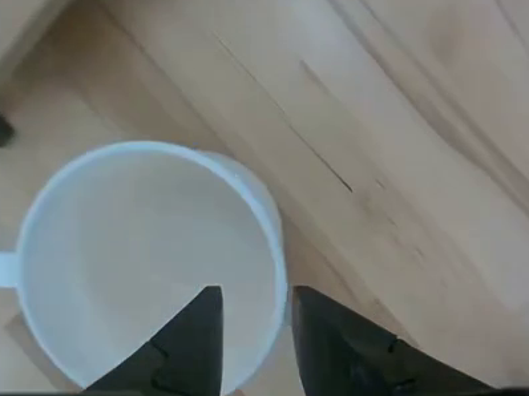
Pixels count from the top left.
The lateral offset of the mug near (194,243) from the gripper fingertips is twenty millimetres left.
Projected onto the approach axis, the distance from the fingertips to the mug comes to ninety-one millimetres.
